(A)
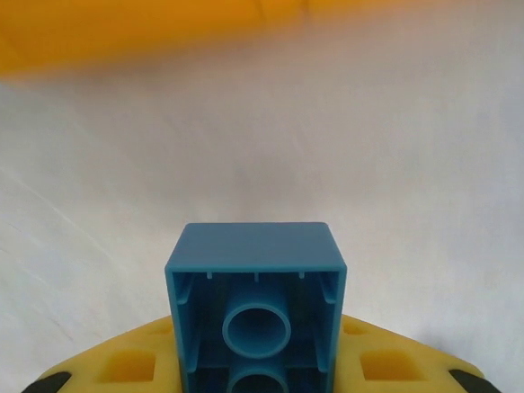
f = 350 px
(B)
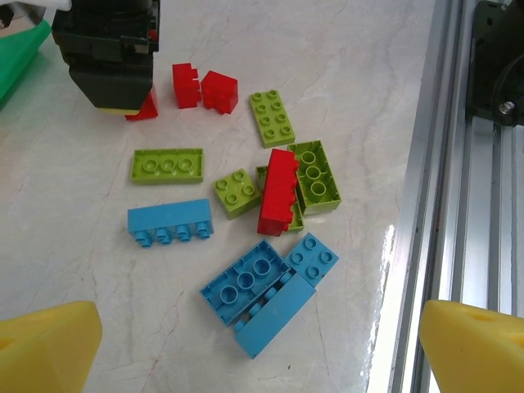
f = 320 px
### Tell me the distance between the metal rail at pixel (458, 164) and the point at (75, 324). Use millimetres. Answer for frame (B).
352 mm

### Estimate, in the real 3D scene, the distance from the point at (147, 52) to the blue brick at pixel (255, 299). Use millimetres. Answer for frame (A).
139 mm

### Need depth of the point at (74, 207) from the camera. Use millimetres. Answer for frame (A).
165 mm

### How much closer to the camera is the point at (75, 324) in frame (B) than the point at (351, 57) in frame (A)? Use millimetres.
78 mm

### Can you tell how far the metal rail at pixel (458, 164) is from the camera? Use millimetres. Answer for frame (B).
321 mm

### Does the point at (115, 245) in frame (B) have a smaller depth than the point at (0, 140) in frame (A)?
No

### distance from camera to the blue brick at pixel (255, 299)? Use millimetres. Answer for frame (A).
64 mm

